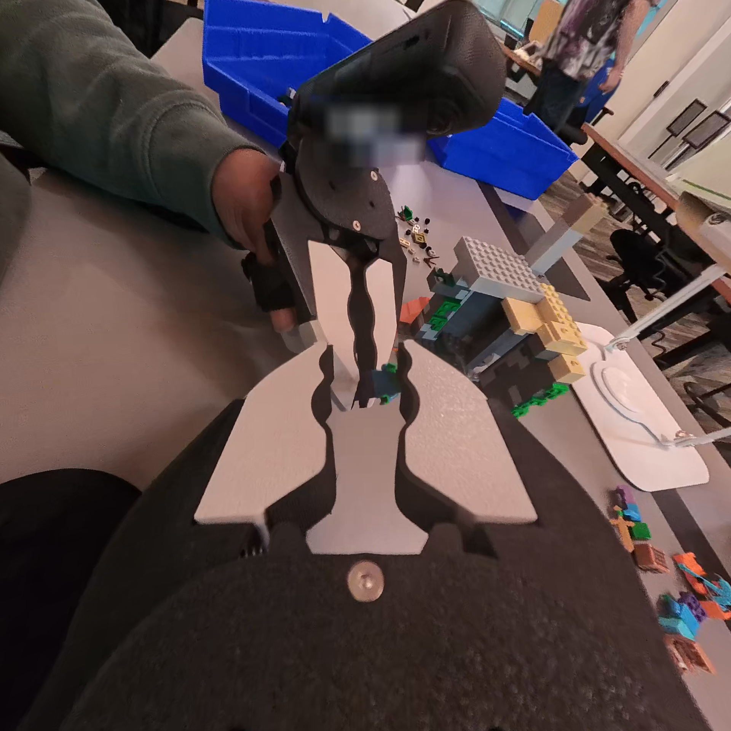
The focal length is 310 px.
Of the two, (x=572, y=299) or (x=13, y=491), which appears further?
(x=572, y=299)

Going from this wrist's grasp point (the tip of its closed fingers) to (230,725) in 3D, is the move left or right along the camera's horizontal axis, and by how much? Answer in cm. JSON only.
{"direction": "left", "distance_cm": 1.6}

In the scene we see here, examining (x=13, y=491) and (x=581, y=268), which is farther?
(x=581, y=268)

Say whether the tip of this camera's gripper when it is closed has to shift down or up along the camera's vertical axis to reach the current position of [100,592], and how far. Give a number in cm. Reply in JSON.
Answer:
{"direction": "down", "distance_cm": 4.7}

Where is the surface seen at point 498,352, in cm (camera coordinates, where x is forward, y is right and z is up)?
(27.0, 11.7, 1.1)

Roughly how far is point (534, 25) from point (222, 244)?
3.681 m

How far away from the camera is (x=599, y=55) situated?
193.6cm

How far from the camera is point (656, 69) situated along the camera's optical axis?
3745mm

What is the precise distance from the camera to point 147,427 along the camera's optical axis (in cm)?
17.7

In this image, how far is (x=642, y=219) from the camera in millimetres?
1528

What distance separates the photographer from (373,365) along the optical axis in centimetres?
17.8

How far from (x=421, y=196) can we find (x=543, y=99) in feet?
8.963

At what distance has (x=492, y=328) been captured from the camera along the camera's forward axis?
28.0 cm

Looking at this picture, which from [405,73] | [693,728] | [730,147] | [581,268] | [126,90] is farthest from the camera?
[581,268]

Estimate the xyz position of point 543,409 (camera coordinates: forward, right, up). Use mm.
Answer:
(317, 184, -45)

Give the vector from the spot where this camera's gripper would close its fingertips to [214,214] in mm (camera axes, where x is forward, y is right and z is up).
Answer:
(68, -104, 96)

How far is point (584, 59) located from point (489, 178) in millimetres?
2333

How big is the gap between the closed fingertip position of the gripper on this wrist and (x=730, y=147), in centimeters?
45.2

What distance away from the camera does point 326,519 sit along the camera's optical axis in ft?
0.611

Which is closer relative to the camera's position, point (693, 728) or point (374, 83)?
point (693, 728)

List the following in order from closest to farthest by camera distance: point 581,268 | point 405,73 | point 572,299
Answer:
1. point 405,73
2. point 572,299
3. point 581,268

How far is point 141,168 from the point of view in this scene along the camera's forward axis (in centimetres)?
21.6

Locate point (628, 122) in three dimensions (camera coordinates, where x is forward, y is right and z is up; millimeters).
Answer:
(3962, 3401, 3136)

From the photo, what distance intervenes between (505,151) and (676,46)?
5.599 m

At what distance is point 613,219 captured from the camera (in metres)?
4.061

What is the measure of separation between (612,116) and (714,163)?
5747mm

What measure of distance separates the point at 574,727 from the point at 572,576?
0.021 m
